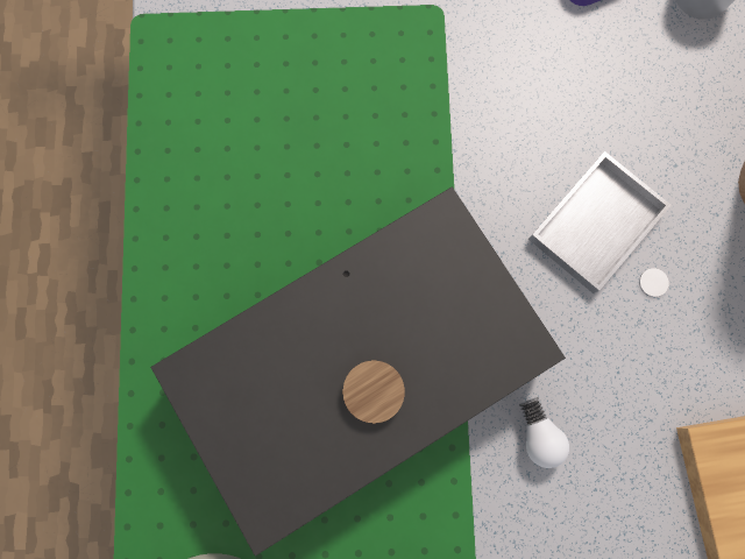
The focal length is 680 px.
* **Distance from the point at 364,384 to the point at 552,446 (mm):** 127
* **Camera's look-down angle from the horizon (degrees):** 80
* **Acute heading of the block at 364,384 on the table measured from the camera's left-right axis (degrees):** 32
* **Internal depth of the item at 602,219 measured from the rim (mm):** 10
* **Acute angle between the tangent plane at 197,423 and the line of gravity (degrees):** 90
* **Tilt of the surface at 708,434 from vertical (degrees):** 90
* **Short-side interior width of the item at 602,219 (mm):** 52
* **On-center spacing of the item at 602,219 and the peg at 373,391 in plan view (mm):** 190
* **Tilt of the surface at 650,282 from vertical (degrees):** 90
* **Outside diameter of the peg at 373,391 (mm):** 34
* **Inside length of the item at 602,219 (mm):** 72
